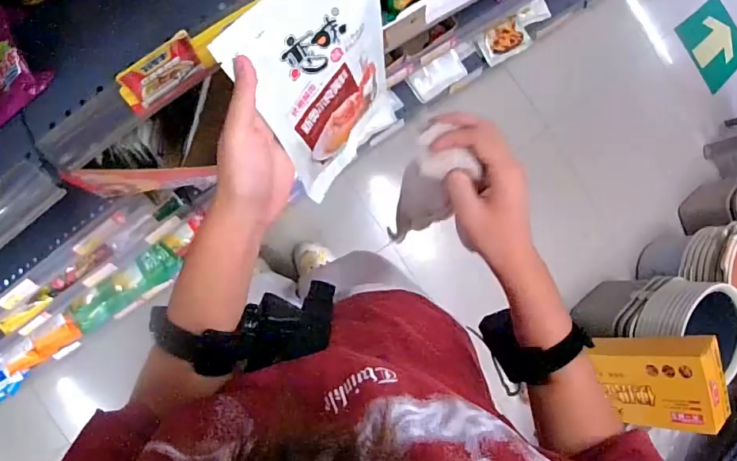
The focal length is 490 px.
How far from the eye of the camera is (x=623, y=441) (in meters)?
0.33

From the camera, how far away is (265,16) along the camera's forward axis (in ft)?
0.95

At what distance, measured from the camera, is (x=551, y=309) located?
36.8cm

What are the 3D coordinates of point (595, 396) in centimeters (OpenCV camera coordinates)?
(18.9, 14.1, 35.8)

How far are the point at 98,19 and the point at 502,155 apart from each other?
338 millimetres

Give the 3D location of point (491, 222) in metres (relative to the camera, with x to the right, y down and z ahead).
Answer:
(0.093, -0.005, 0.362)

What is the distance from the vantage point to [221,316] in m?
0.32

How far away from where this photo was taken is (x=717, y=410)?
2.407 feet

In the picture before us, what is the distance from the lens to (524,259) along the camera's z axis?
14.43 inches

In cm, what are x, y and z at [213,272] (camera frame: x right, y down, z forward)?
(-9.9, 2.8, 30.2)

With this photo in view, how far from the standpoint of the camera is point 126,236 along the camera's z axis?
79.0cm

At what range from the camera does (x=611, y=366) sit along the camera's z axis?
96.7 cm

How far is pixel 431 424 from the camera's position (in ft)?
0.82
